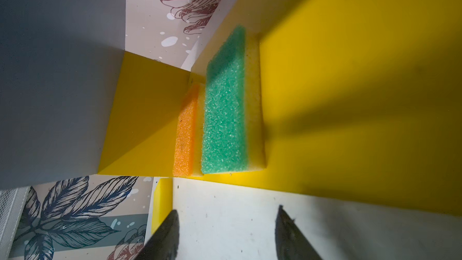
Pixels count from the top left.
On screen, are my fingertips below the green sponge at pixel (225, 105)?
Yes.
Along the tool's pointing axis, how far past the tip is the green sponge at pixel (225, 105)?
For the fingertips to be even with the green sponge at pixel (225, 105), the arm must advance 0.073 meters.
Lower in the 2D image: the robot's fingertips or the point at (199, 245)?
In the 2D image, the point at (199, 245) appears lower than the robot's fingertips.
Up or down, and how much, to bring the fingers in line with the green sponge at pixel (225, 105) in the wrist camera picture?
The TCP, moving up or down in the tool frame to center on the green sponge at pixel (225, 105), needs to go 0.030 meters up.
